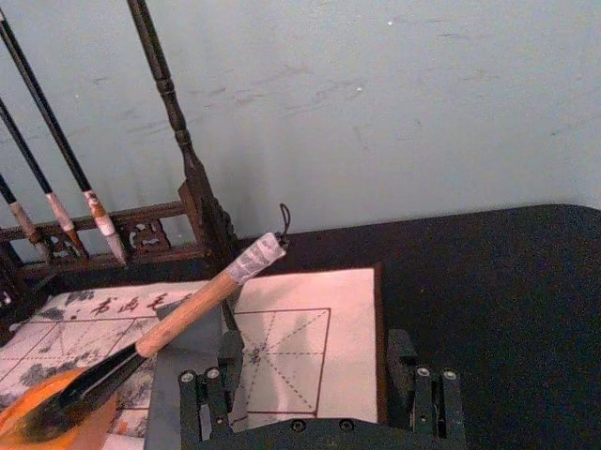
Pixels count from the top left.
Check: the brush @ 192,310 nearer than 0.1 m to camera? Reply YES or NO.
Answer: NO
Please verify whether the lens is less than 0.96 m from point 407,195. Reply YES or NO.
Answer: YES
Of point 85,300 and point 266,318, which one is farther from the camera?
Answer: point 85,300
